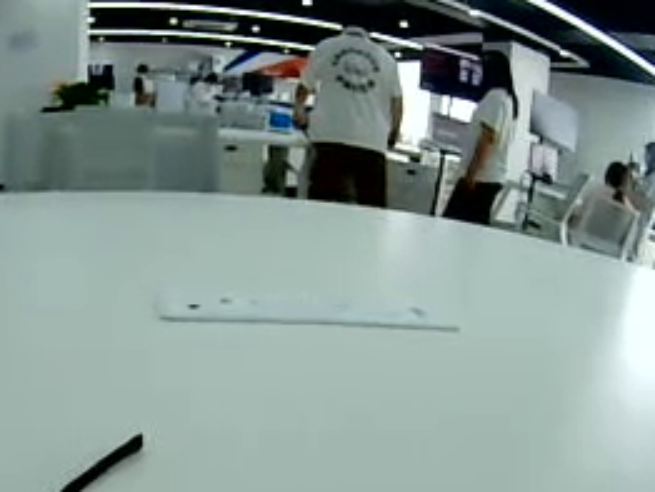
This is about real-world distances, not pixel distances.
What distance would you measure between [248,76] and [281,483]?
19.851 ft

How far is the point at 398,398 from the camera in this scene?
366 millimetres

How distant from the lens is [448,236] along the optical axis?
999 mm

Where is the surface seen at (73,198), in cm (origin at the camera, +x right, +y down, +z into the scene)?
(-42.9, -9.8, 84.5)

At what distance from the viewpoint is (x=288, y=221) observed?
2.843 feet

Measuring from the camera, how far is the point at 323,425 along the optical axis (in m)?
0.314

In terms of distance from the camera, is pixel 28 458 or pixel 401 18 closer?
pixel 28 458

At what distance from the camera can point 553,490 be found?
292 mm

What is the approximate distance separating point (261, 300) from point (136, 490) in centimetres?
28.1

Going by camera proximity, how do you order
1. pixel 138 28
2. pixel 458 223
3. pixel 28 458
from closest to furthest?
pixel 28 458
pixel 458 223
pixel 138 28

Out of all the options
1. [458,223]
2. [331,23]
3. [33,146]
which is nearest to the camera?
[33,146]

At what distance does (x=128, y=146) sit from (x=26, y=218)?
1.248ft

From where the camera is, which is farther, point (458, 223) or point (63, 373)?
point (458, 223)

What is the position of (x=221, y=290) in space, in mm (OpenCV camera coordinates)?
(-104, 44, 508)

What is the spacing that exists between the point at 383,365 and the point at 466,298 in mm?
256

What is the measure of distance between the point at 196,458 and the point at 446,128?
15.640 ft

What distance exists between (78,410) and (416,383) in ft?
0.808

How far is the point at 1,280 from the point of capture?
449 millimetres

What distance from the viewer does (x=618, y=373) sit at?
0.518 meters

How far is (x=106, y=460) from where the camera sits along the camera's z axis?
23.2cm

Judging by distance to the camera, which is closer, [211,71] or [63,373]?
[63,373]

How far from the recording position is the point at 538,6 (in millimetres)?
5277

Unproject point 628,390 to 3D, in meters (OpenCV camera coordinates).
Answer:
(0.323, 0.122, 0.476)
